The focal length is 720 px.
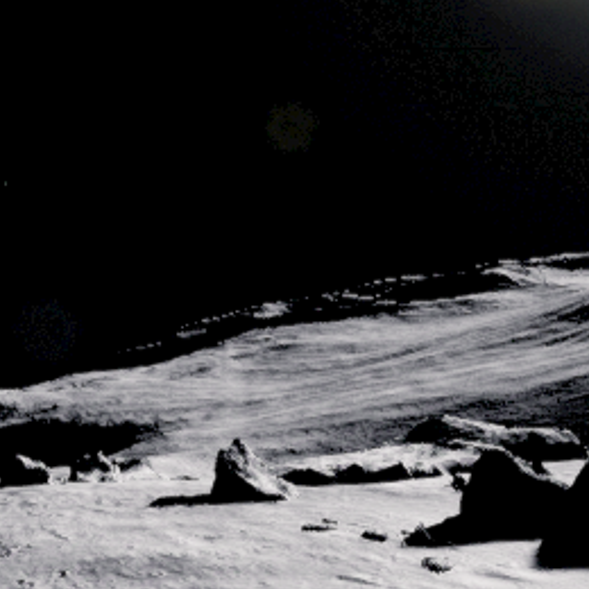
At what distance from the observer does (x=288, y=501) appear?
105 ft

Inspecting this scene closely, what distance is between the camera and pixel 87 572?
19.5 meters

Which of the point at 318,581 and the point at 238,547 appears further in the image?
the point at 238,547

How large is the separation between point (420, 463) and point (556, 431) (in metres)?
15.5

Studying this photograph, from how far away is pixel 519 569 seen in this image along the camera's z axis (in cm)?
1998

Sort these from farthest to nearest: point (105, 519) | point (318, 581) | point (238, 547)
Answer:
point (105, 519) → point (238, 547) → point (318, 581)

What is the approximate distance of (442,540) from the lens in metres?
23.7

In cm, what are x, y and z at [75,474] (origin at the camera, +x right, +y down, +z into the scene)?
(-1620, 1309, 5204)

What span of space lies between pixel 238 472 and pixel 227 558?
12.9 metres

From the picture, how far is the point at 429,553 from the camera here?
2143cm

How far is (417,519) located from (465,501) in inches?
70.7

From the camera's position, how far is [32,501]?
34.1 m

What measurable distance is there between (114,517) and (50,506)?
19.7ft

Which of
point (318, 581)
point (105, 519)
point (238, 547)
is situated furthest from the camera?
point (105, 519)

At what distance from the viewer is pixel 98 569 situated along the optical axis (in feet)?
64.5

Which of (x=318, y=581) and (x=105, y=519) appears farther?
(x=105, y=519)

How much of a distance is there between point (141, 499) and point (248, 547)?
500 inches

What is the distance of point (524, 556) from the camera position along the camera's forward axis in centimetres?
2174

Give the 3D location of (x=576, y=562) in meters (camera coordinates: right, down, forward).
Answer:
(6.99, 6.90, 21.08)

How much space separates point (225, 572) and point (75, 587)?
3.73 m

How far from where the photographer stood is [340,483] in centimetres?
3939

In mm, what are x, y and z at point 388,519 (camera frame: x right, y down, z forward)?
(2945, 7902, 27366)
